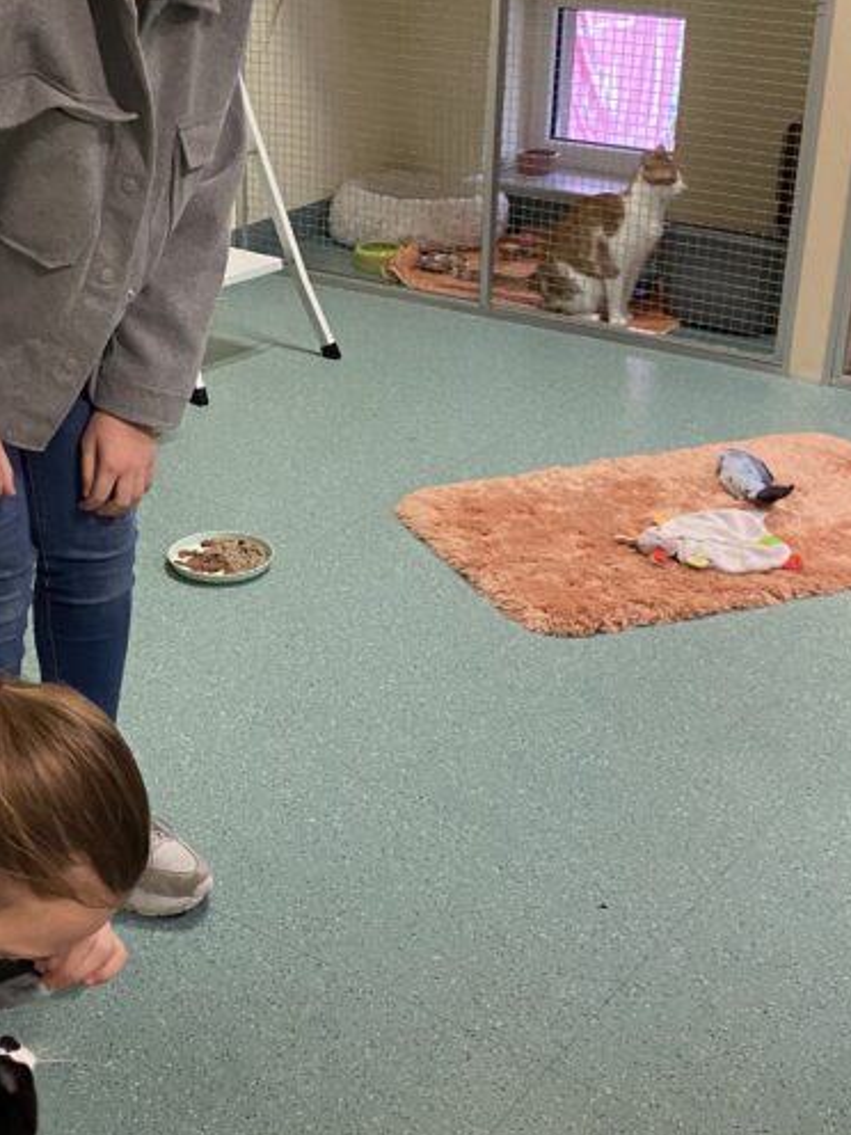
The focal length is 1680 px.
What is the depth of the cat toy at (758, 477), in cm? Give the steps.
Edge pixels: (720, 453), (776, 505)
Actual size ≈ 12.9 cm
Apparent size = √((776 − 720)² + (505 − 453)²) = 76 px
Distance = focal length × actual size ÷ apparent size = 1680 × 12.9 ÷ 76 = 285.2 cm
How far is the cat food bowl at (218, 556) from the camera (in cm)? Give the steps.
Edge pixels: (164, 561), (273, 561)
Actual size ≈ 17.1 cm
Apparent size = 273 − 164 = 109 px
Distance = focal length × actual size ÷ apparent size = 1680 × 17.1 ÷ 109 = 263.6 cm
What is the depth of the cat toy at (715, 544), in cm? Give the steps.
Edge pixels: (632, 544), (789, 544)
Actual size ≈ 24.8 cm
Apparent size = 789 − 632 = 157 px
Distance = focal length × actual size ÷ apparent size = 1680 × 24.8 ÷ 157 = 265.4 cm
